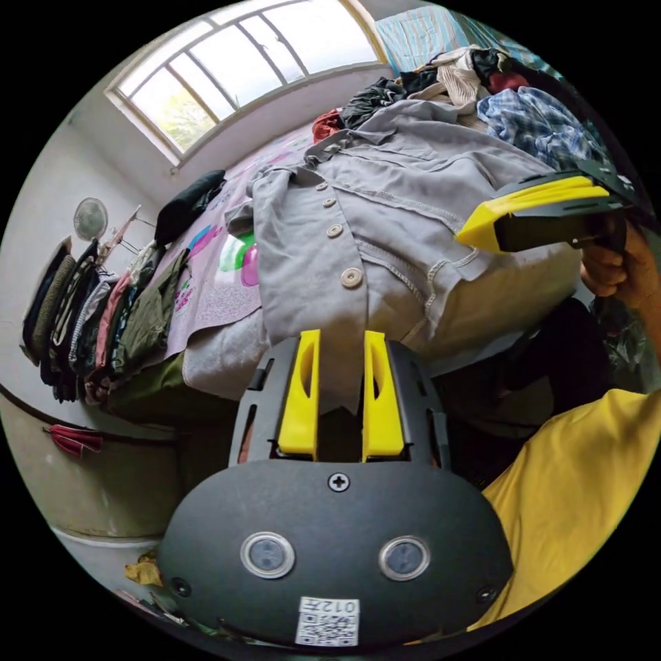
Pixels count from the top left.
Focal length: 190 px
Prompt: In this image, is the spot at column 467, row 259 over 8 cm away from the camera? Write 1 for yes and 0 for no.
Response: 1

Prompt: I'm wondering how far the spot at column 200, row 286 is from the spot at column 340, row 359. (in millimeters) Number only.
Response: 374

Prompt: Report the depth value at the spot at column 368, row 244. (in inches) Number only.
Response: 8.8

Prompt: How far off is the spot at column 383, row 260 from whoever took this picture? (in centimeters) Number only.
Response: 20.5

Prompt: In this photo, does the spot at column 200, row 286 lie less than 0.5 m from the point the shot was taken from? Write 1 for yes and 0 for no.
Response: 1

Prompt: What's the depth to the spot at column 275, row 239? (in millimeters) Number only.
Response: 271

